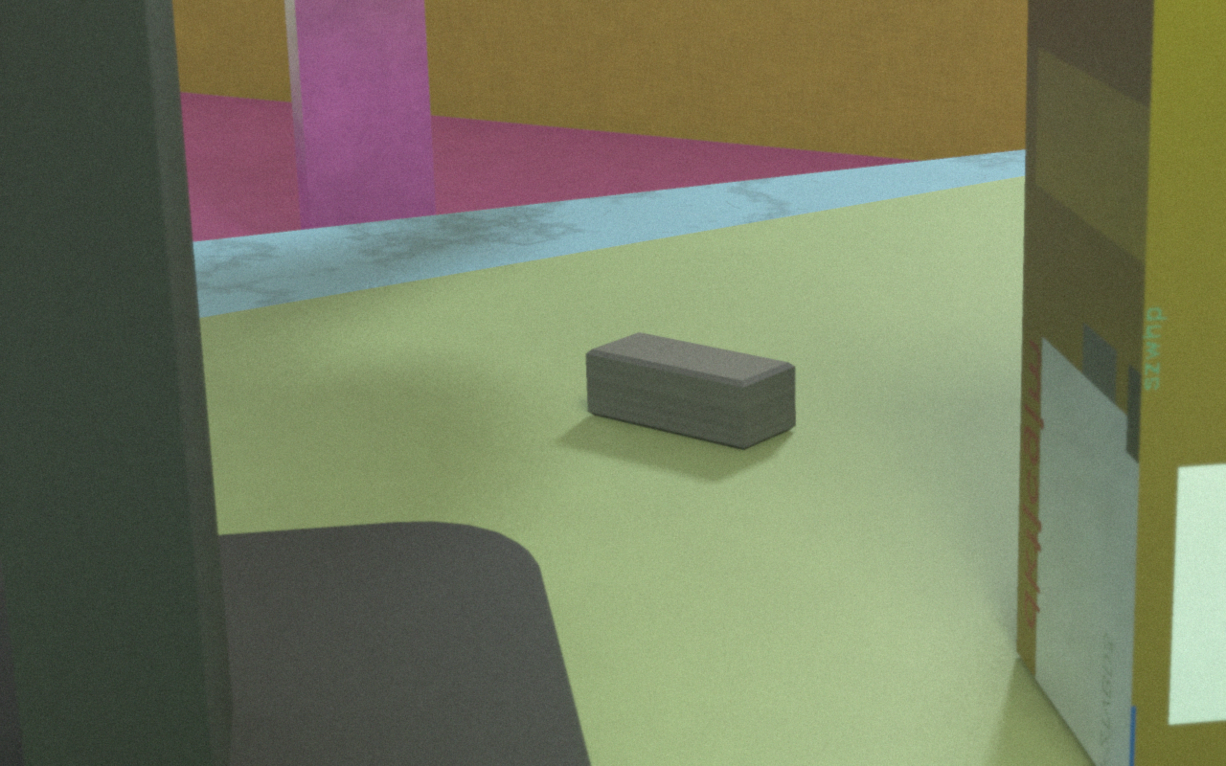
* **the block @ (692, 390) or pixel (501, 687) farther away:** The block @ (692, 390).
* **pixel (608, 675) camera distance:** 41.9 centimetres.
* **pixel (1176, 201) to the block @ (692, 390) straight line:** 21.0 centimetres.
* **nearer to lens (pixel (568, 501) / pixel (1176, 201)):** Pixel (1176, 201).
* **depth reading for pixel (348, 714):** 38.3 centimetres.
